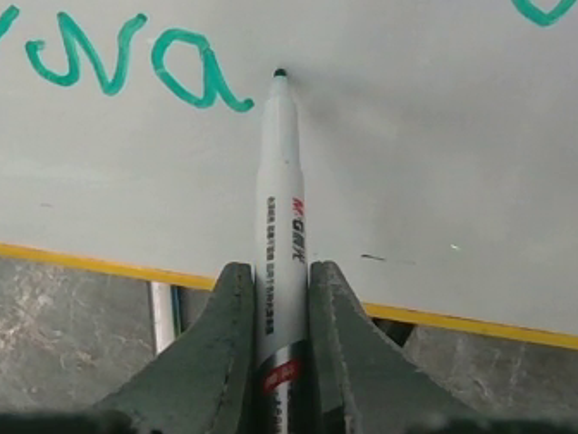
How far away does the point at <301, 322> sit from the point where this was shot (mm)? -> Close to 125 millimeters.
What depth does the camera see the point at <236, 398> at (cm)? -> Its depth is about 8.6 centimeters.
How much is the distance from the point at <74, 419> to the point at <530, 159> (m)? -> ~0.168 meters
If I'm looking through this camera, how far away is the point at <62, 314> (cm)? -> Around 27.7 centimeters.
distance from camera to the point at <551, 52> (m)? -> Roughly 0.162 meters from the viewpoint.
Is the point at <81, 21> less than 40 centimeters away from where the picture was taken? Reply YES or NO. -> YES
